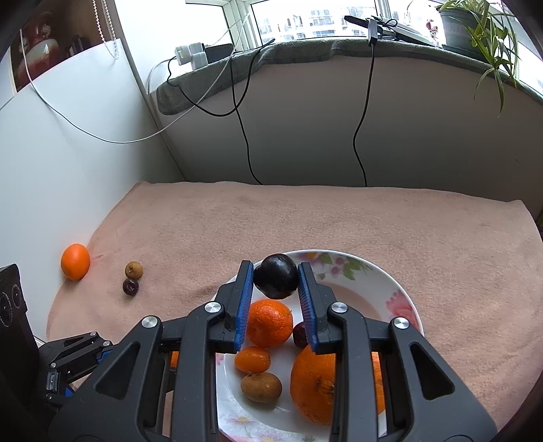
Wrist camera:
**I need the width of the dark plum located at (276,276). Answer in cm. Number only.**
2.5

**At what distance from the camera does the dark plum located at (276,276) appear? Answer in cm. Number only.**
11.0

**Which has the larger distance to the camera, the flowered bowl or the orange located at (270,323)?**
flowered bowl

